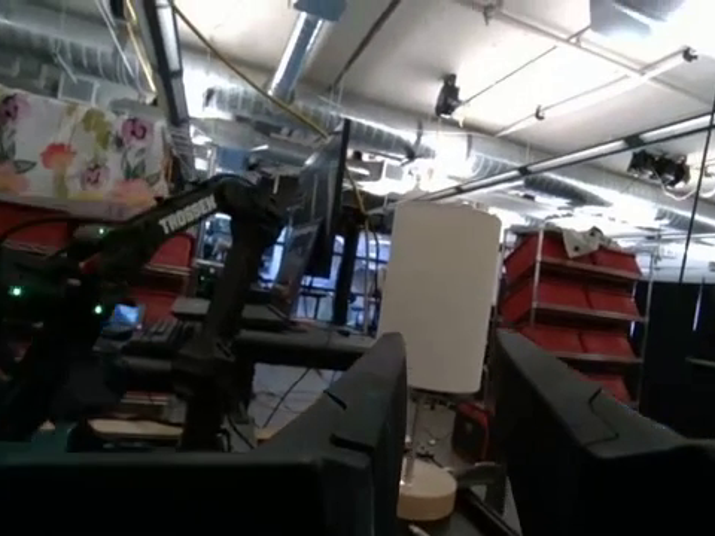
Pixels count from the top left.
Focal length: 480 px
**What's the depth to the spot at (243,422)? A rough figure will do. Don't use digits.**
Three feet

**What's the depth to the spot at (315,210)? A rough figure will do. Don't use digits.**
Four feet

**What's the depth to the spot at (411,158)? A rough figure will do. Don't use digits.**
Seventeen feet

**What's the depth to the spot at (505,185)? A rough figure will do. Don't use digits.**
Seventeen feet

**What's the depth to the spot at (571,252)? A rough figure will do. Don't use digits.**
Eleven feet

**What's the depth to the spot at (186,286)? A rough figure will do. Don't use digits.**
Nine feet

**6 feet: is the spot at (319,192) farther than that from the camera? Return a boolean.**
False

